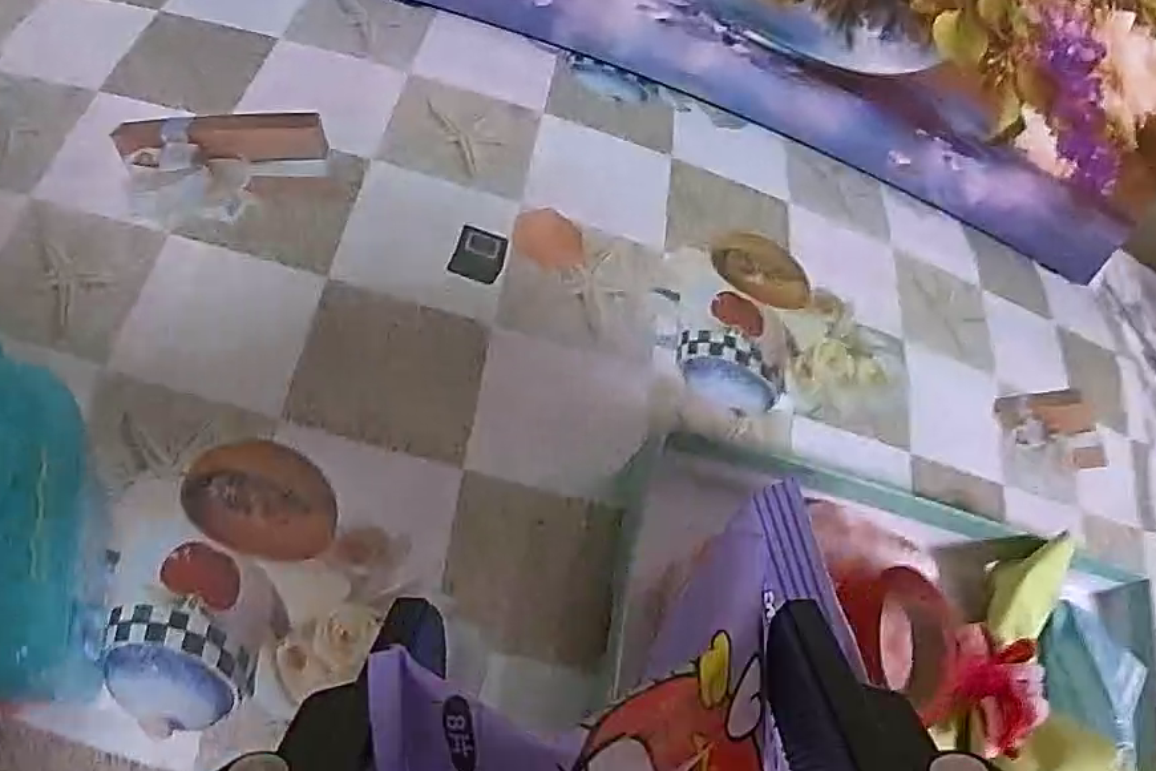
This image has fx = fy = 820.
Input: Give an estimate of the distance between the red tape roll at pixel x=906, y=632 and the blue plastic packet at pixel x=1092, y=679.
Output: 0.134 metres
